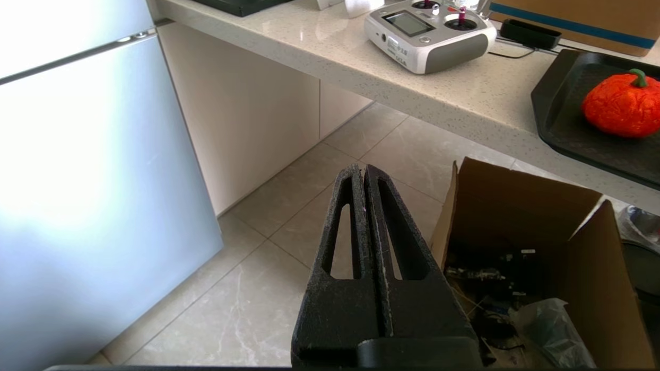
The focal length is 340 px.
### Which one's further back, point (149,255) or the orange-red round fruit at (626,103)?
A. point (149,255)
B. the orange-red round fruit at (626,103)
A

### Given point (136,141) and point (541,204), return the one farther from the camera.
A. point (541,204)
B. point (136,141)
A

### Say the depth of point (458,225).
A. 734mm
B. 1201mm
B

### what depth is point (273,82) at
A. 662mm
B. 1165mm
B

